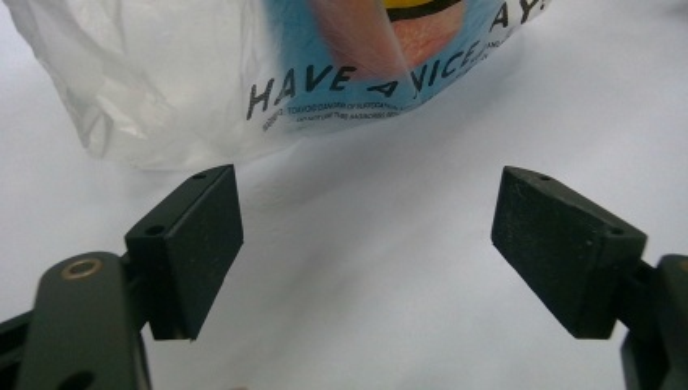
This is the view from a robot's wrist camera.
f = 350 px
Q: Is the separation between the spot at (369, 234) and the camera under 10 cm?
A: no
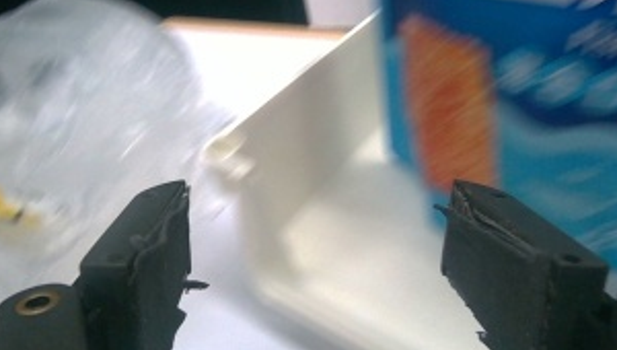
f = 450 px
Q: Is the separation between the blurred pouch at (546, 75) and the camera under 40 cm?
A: yes
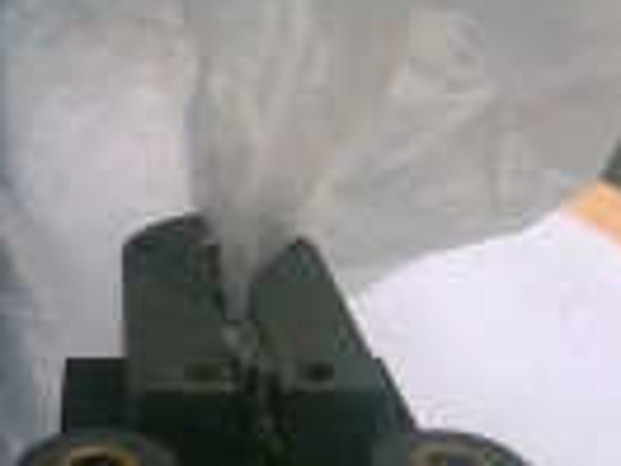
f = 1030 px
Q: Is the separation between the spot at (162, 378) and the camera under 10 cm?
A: yes
